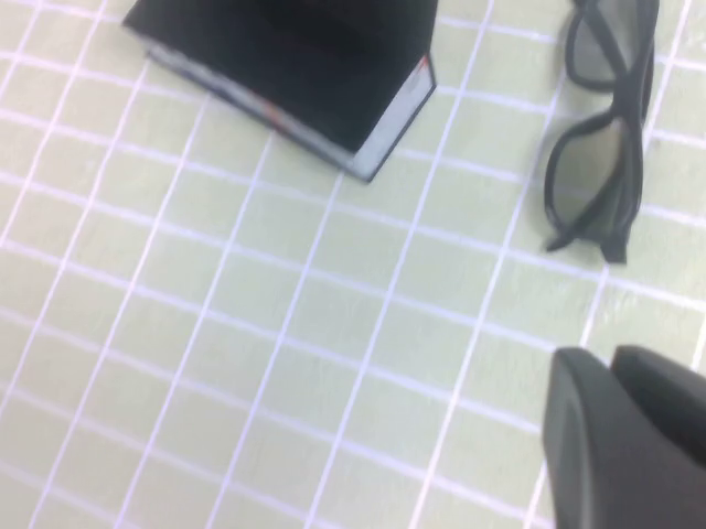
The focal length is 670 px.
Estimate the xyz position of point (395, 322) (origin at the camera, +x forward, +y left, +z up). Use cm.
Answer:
(35.0, -2.4, -2.3)

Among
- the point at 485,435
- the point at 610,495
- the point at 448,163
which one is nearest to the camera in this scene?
the point at 610,495

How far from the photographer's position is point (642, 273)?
0.33 metres

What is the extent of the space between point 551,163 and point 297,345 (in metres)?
0.16

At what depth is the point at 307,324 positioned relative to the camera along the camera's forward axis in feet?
1.18

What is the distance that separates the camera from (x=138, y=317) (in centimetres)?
38.2

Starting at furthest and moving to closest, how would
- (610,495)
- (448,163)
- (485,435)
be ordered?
(448,163) > (485,435) > (610,495)

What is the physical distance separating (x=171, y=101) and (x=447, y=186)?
177 mm

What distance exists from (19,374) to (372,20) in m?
0.28

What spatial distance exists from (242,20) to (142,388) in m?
0.21

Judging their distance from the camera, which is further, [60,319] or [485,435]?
[60,319]

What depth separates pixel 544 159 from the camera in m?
0.35

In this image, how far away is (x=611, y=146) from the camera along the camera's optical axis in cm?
34.4

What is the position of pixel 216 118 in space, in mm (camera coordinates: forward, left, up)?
(398, 79, 95)

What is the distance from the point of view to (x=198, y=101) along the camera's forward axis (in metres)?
0.40

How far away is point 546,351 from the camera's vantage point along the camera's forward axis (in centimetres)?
32.9

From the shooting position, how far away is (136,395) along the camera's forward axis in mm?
372

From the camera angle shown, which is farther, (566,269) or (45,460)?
(45,460)

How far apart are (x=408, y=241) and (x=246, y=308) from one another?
96 mm

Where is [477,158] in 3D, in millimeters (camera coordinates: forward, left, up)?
(360, -68, 65)

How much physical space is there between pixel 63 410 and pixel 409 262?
212 mm

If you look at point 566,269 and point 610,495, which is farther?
point 566,269

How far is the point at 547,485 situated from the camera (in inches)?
12.35
